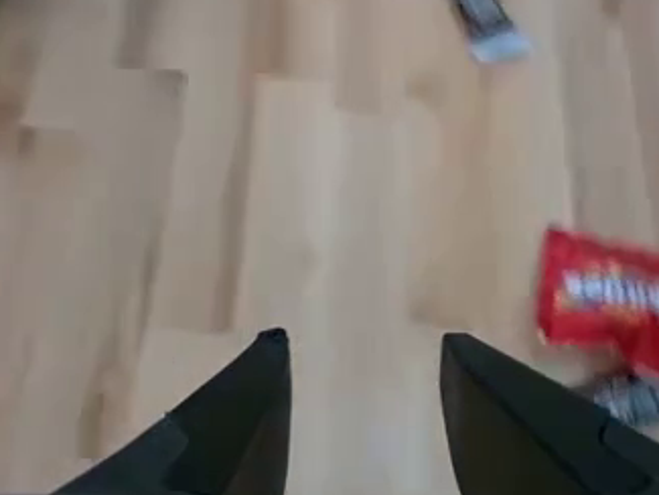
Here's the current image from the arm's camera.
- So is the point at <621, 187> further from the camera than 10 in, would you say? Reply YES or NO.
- YES
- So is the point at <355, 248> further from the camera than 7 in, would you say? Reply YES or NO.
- YES
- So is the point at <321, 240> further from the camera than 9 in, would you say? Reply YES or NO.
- YES
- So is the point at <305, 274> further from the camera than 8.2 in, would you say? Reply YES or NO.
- YES
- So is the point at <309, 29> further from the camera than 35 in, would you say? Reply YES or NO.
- NO
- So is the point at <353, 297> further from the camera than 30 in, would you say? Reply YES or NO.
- NO
